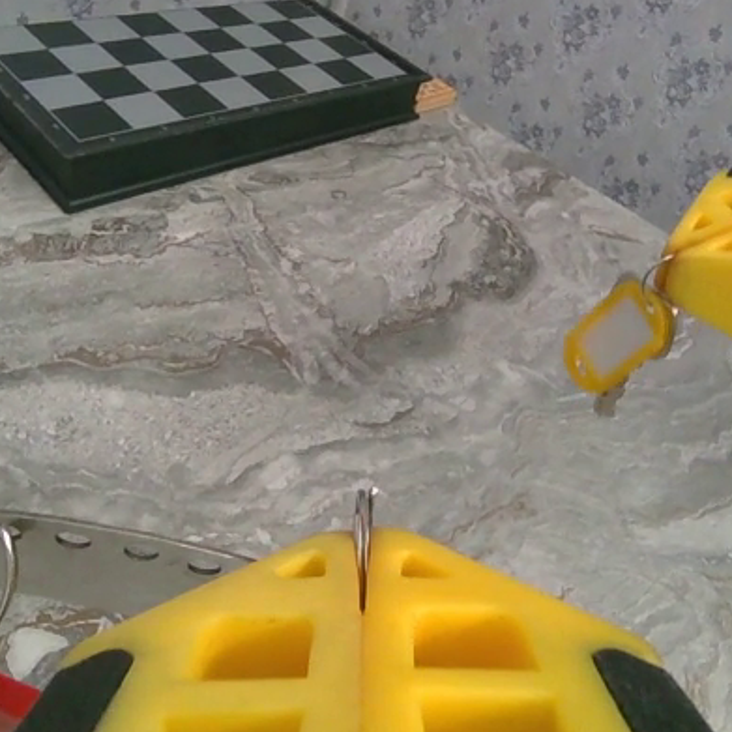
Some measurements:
> Reading the image from its top edge downward, does the small wooden block at (437,94) come before the yellow key at (628,328)?
yes
> Is a small rightward camera yaw a good way to centre the chessboard at (117,107)?
no
